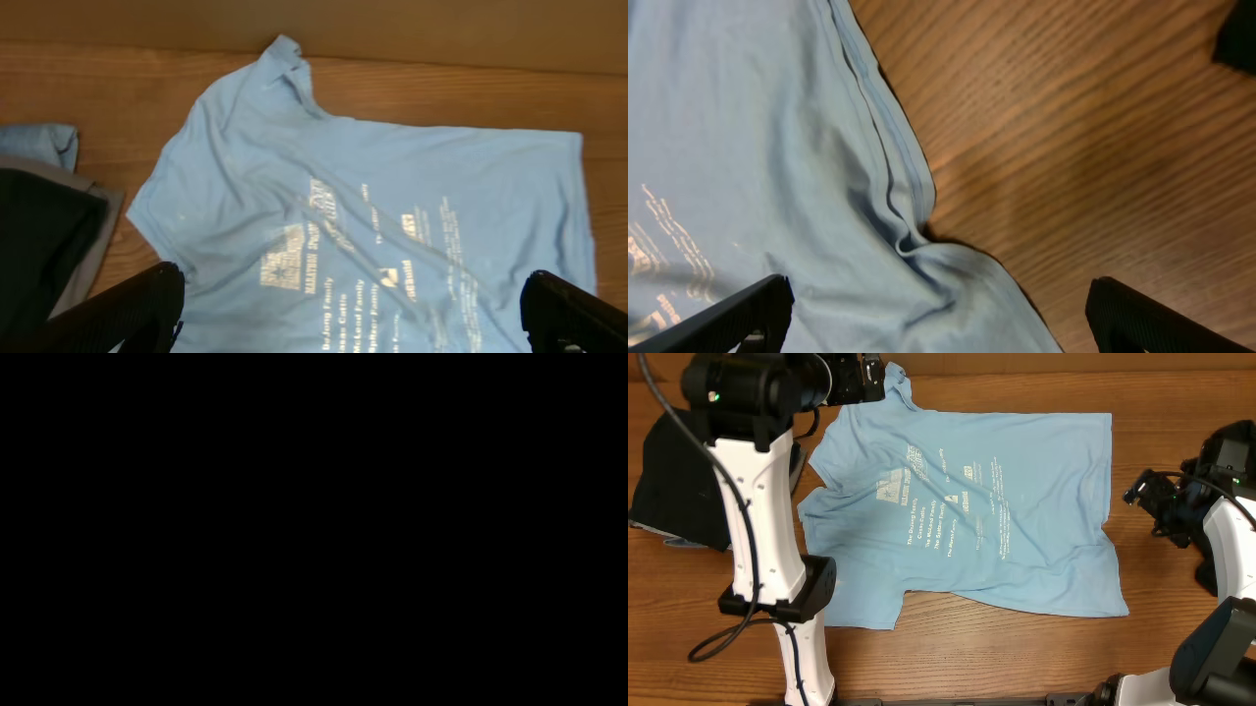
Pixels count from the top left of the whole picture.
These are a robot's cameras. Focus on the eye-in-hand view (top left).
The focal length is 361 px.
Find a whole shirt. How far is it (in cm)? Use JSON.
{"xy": [365, 210], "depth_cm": 49.4}
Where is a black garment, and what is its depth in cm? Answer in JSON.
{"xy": [40, 248], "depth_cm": 31.6}
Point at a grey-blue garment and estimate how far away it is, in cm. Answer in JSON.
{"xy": [41, 144], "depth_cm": 37.8}
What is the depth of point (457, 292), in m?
0.494
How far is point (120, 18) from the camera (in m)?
0.429
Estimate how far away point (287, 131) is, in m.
0.500
